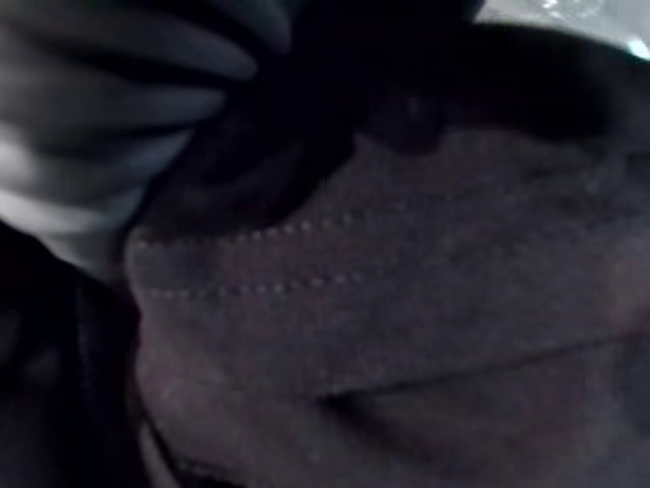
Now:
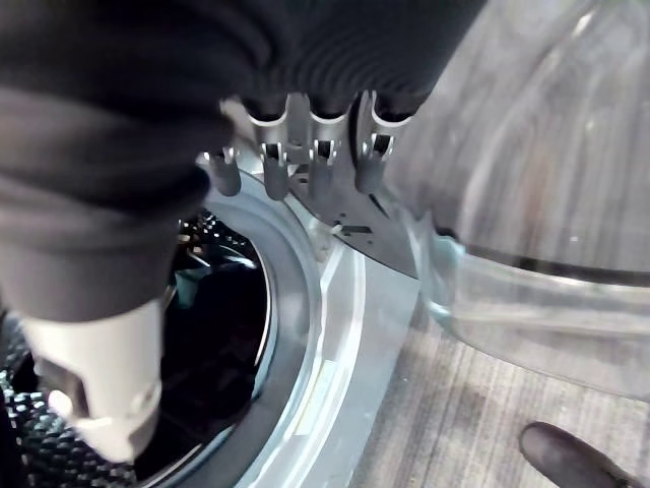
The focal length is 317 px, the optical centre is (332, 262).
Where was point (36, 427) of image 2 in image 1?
out of view
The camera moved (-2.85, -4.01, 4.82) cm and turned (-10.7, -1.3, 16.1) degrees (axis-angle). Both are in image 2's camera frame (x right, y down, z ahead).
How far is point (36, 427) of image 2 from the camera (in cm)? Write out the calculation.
Match in image 1: out of view, so can't triangulate
Depth: about 48.4 cm
